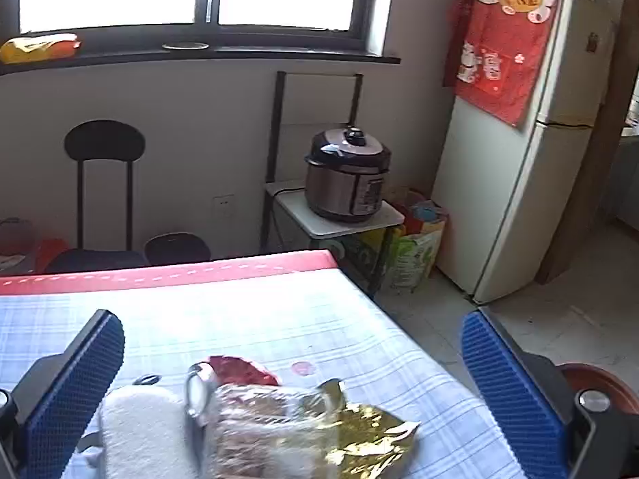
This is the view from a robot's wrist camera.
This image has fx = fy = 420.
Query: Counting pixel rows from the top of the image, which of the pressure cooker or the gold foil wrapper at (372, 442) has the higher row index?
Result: The gold foil wrapper.
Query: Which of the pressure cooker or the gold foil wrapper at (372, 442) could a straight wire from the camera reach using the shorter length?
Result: The gold foil wrapper.
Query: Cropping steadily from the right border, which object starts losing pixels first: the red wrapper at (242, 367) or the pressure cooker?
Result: The pressure cooker.
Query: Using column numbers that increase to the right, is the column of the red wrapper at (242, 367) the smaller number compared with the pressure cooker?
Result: Yes.
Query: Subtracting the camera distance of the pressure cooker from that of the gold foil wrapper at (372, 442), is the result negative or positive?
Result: Negative.
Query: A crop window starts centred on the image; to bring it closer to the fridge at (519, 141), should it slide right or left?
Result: Right.
